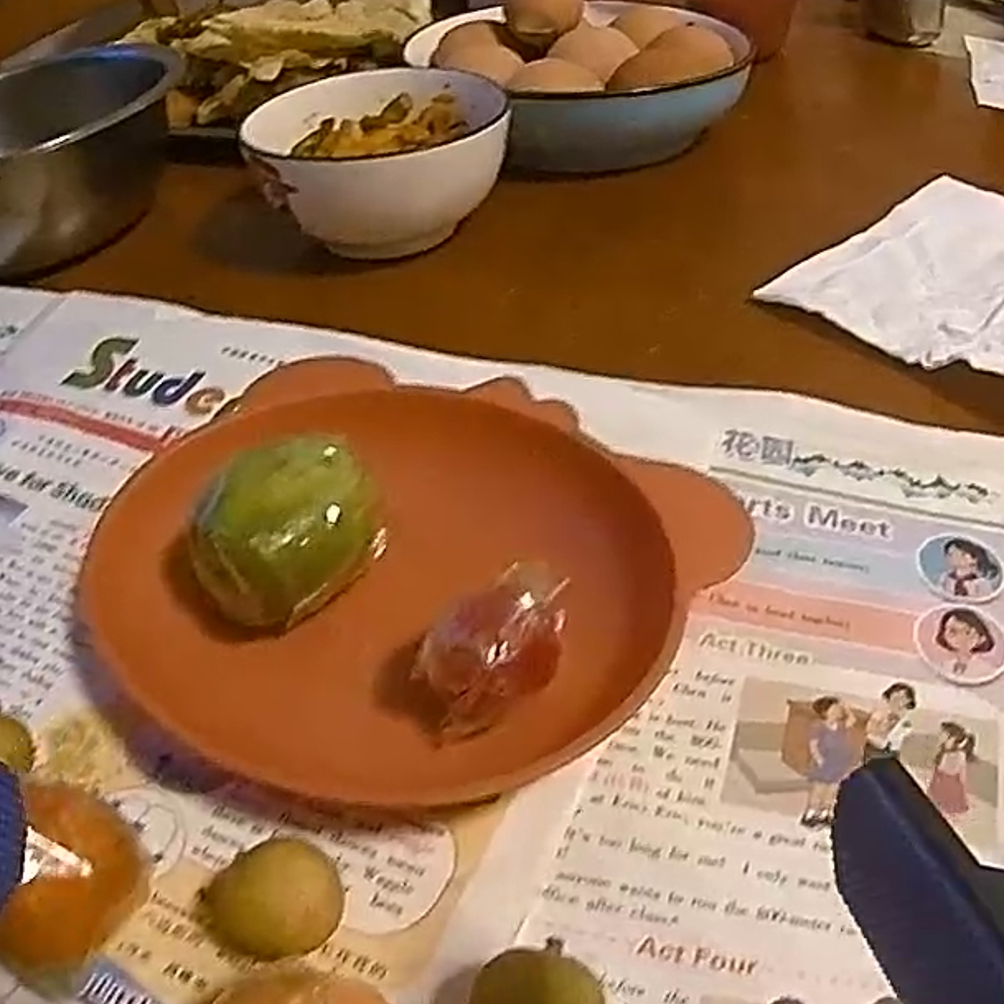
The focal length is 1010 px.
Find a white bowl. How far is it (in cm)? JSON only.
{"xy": [388, 201], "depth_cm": 38.1}
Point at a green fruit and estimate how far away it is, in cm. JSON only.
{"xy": [277, 900], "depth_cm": 18.3}
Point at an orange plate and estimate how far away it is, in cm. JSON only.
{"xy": [488, 477], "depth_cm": 28.7}
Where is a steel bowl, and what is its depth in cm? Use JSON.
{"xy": [30, 164], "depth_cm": 39.0}
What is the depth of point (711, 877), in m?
0.198
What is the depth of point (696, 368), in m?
0.342
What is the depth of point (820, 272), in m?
0.379
